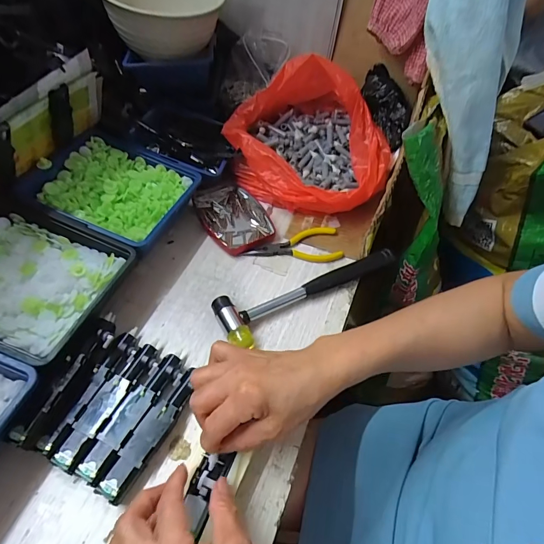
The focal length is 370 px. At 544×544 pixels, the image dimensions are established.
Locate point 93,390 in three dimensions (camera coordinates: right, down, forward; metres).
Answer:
(-0.161, 0.107, 0.333)

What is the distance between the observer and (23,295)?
35.8 cm

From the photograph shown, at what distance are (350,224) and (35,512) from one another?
44.5 centimetres

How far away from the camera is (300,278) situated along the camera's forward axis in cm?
44.4

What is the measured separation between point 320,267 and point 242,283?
3.90 inches

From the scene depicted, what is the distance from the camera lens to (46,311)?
0.36m

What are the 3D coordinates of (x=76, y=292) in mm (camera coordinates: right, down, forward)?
(-195, 21, 370)

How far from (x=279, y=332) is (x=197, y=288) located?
0.11 m

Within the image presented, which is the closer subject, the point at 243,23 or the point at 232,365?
the point at 232,365

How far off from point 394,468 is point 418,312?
190 mm

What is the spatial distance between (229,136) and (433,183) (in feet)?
0.92

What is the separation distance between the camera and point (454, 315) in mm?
324

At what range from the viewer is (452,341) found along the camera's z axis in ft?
1.05

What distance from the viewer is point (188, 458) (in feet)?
1.04

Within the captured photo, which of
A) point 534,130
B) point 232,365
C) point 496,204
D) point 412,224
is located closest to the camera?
point 232,365

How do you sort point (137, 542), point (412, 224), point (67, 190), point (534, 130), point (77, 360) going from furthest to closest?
point (412, 224)
point (534, 130)
point (67, 190)
point (77, 360)
point (137, 542)

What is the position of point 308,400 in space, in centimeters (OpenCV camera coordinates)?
(2.7, 9.5, 27.4)

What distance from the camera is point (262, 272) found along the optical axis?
45.4 cm

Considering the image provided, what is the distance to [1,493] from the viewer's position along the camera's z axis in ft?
0.97

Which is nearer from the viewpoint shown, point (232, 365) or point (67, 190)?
point (232, 365)

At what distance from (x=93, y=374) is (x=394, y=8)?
1.872ft

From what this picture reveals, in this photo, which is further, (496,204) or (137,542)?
(496,204)

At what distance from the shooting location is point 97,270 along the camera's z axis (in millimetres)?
384
